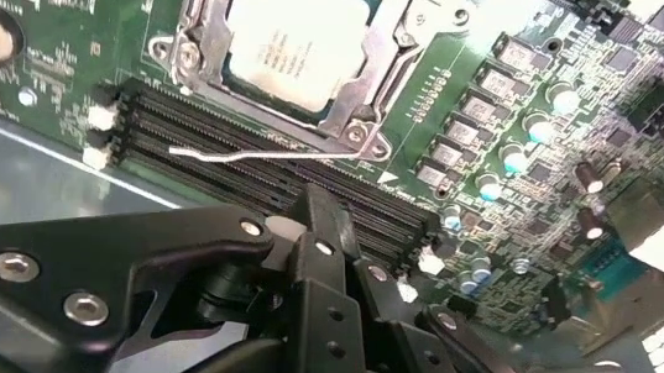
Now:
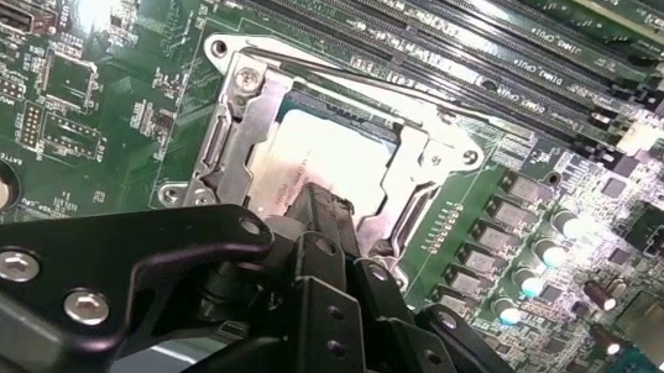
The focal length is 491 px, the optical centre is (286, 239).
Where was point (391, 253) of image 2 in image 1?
[372, 119]
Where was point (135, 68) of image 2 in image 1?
out of view
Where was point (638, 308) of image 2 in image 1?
[632, 195]
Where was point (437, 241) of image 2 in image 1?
[422, 109]
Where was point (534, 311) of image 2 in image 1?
[521, 190]
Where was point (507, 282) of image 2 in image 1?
[494, 157]
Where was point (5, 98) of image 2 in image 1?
out of view
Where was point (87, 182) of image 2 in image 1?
[83, 33]
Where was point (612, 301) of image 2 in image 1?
[599, 184]
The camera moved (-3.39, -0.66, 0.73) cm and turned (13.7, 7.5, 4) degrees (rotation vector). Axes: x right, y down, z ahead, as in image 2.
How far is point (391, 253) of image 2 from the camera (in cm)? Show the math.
Match in image 1: (372, 119)
Lens distortion: small
With the camera's turn undone = (372, 119) rotated by (-13.7, -7.5, -4) degrees = (301, 236)
Shift in x = 301 - 391 = -90 px
Pixels from centre = 301 - 286 = 15 px
Depth = (focal length * move right - pixels from centre * move ahead) / shift = (491 * (-3.39) - 15 * 0.73) / (-90) = (-1664.49 - 10.95) / (-90) = -1675.44 / (-90) = 18.6 cm
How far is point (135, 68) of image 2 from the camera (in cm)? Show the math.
Match in image 1: out of view, so can't triangulate
Estimated depth: about 16.8 cm
